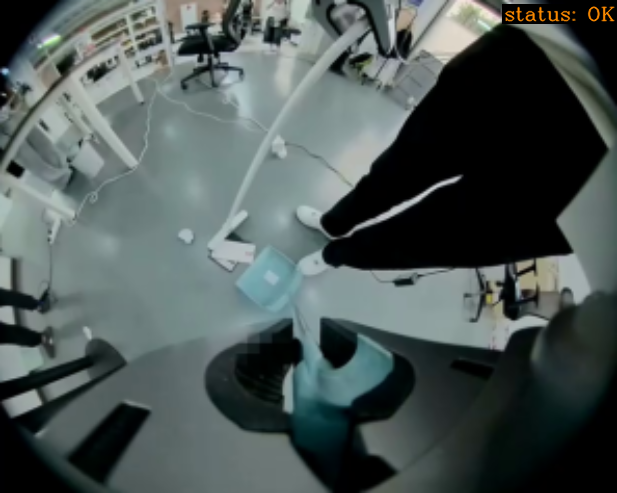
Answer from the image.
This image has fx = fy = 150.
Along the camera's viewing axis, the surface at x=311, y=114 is 41 inches out.
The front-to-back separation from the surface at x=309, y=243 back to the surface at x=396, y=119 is 24 inches.
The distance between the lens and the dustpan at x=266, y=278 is 28 inches.
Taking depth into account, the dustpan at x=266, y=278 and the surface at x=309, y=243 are 11 inches apart.
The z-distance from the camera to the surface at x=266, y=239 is 30 inches.
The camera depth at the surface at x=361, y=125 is 46 inches.
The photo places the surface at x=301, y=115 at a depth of 40 inches.
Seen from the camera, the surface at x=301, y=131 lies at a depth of 38 inches.
